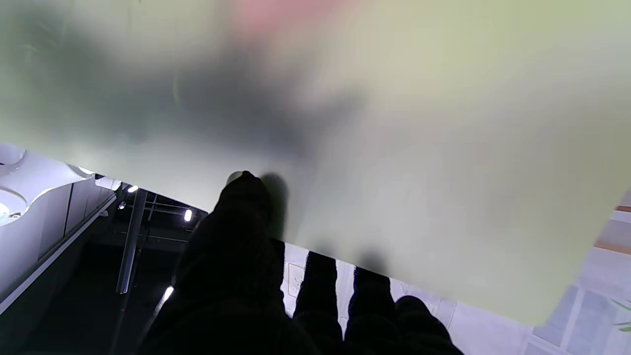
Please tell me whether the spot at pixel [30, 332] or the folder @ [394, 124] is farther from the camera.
I think the spot at pixel [30, 332].
